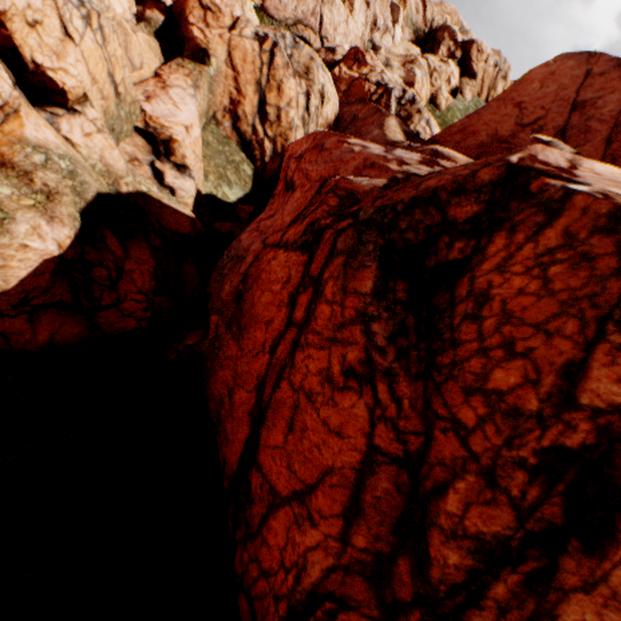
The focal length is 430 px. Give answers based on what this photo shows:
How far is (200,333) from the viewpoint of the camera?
50.6ft

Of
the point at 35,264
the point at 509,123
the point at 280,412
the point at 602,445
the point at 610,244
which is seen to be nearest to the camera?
the point at 602,445

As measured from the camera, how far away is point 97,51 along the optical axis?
56.3 feet

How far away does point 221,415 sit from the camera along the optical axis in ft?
43.9

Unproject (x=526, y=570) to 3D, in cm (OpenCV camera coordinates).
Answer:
(368, 444, 682)

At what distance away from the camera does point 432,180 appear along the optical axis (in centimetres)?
1044

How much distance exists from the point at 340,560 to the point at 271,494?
223 centimetres

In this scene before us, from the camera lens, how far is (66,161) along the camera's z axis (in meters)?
14.9

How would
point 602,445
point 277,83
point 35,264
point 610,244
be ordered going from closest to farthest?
point 602,445, point 610,244, point 35,264, point 277,83

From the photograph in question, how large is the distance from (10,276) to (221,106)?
19.7 meters

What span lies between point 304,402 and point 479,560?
4480 millimetres

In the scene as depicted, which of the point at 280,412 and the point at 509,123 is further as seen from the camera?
the point at 509,123

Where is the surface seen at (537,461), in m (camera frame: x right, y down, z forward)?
(3.60, 2.41, 6.53)

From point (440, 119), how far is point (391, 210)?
50852 millimetres

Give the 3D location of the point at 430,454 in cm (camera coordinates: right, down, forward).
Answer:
(212, 257, 731)

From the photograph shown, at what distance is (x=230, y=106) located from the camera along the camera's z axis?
2837 cm

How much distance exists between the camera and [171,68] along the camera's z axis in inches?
1042

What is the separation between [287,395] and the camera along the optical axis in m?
9.99

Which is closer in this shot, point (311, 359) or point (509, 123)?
point (311, 359)

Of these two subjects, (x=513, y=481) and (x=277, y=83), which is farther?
(x=277, y=83)

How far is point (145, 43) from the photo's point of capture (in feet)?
86.2

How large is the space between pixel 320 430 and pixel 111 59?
1751 centimetres

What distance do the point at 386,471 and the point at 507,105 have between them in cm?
3336
